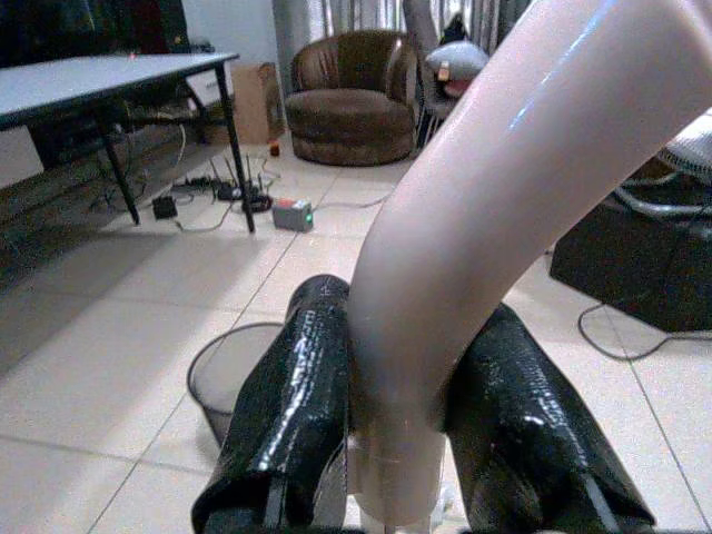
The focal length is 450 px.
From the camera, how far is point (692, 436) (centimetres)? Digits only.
90.2

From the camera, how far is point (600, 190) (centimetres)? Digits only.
6.4

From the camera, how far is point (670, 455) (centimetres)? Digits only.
87.0

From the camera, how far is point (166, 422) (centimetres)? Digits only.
100.0

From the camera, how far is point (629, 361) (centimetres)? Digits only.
108.5

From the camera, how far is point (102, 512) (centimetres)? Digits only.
83.5

